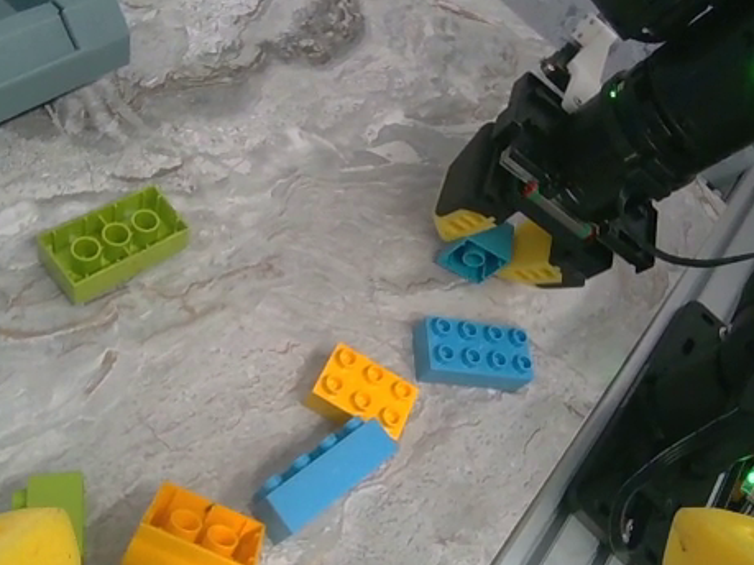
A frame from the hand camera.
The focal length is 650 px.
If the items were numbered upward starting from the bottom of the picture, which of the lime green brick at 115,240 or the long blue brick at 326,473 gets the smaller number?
the long blue brick
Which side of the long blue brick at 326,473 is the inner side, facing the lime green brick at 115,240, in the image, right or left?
left
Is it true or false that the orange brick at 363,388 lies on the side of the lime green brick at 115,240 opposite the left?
true
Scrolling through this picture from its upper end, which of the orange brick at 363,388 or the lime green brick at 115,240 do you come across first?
the lime green brick
